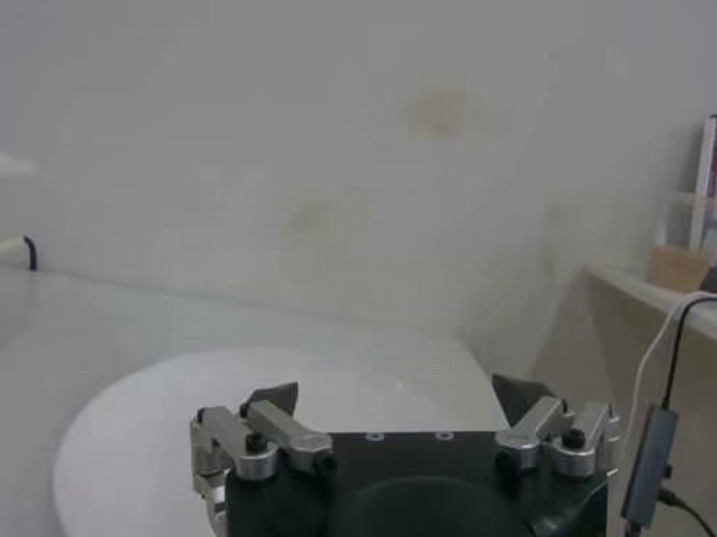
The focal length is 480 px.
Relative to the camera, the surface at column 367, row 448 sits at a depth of 0.157 metres.
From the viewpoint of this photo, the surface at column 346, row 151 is 0.674 metres away.
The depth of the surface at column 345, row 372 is 0.517 metres.
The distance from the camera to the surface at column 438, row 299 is 0.740 metres.
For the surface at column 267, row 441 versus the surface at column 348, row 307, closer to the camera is the surface at column 267, row 441.
